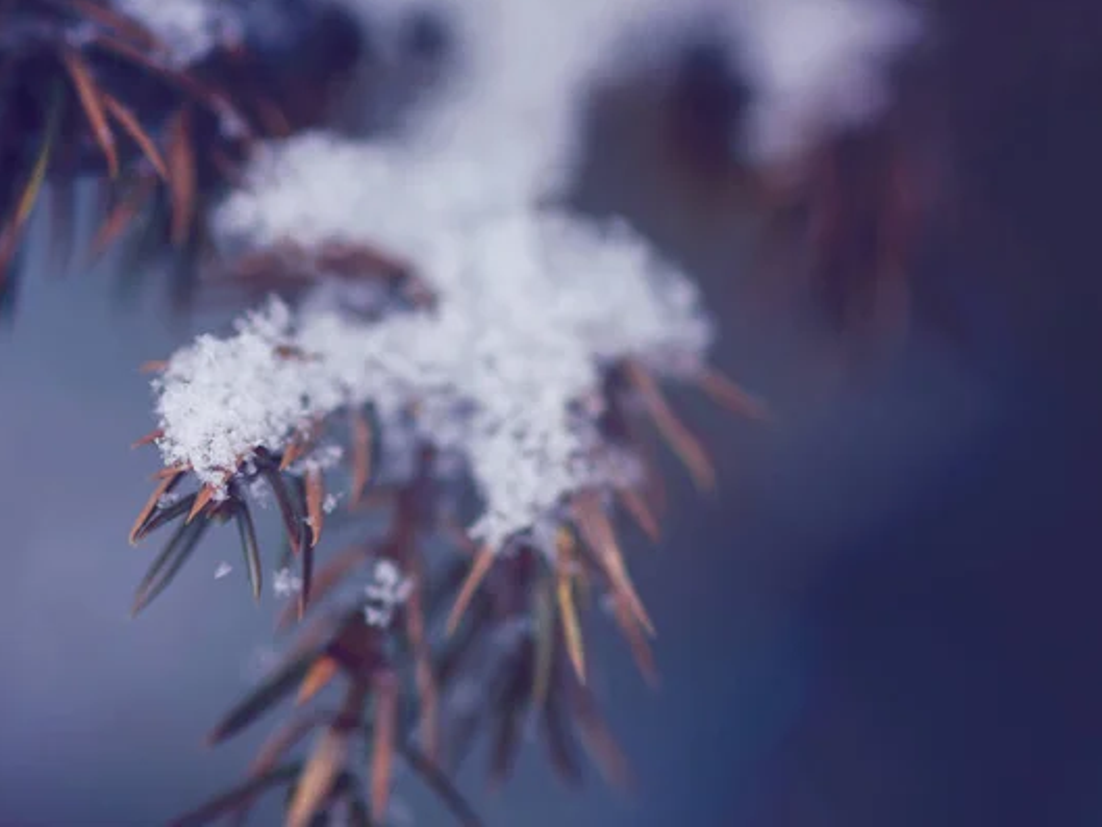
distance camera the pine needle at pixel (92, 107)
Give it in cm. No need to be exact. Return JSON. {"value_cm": 9}
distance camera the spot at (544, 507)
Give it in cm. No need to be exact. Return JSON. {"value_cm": 9}
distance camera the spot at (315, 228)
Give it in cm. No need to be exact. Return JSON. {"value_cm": 10}
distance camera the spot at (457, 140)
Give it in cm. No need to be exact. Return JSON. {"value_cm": 12}
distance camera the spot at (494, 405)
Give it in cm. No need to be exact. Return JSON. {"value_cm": 10}
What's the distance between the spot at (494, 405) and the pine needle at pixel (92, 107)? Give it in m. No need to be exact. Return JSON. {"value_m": 0.04}
